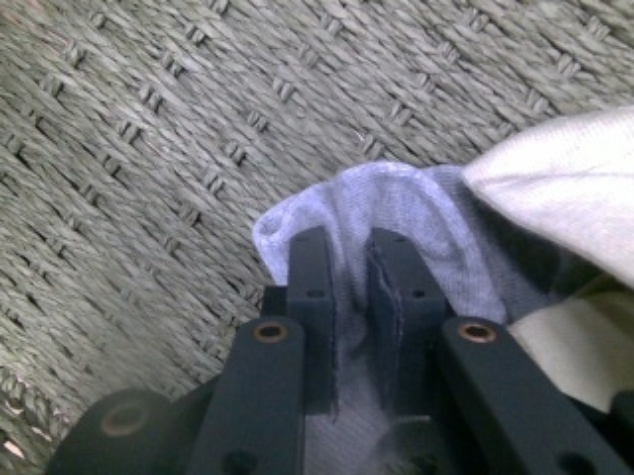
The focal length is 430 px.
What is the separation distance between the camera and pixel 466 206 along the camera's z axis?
3.60 inches

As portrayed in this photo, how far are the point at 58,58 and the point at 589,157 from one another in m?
0.14

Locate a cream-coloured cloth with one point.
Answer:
(625, 198)

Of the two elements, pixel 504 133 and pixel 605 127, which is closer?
pixel 605 127

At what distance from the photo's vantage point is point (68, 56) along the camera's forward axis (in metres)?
0.12

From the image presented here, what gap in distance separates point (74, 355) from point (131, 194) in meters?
0.05

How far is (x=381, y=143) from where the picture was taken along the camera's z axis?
0.11 metres

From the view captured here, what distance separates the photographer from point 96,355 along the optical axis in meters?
0.13

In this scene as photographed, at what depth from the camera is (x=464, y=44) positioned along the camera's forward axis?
109 millimetres

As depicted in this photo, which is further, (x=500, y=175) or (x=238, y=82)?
(x=238, y=82)

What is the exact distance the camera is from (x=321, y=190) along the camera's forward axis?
9.9 centimetres

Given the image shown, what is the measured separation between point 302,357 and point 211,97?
81mm

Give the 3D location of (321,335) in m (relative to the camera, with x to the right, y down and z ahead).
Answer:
(0.001, 0.018, 0.077)

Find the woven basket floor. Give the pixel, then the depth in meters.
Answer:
[135,129], 0.119 meters

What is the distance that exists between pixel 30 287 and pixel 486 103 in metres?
0.14

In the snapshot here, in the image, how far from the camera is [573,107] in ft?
0.35

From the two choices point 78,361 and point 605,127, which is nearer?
point 605,127

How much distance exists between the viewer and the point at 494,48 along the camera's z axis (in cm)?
10.9

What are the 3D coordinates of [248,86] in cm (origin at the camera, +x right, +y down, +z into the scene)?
(-1.8, -4.1, 11.5)
